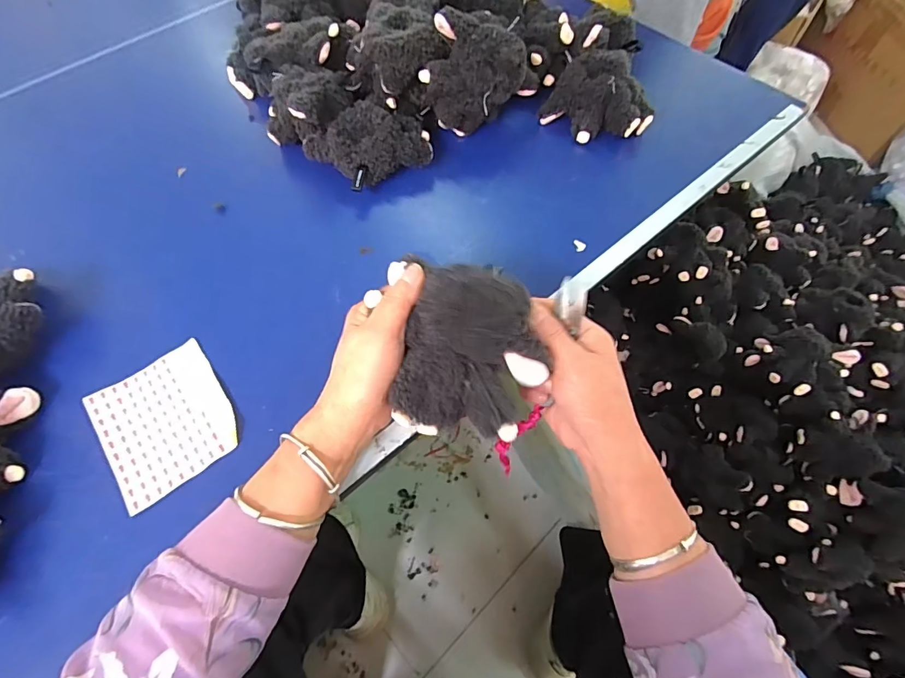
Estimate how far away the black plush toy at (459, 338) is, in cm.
32.4
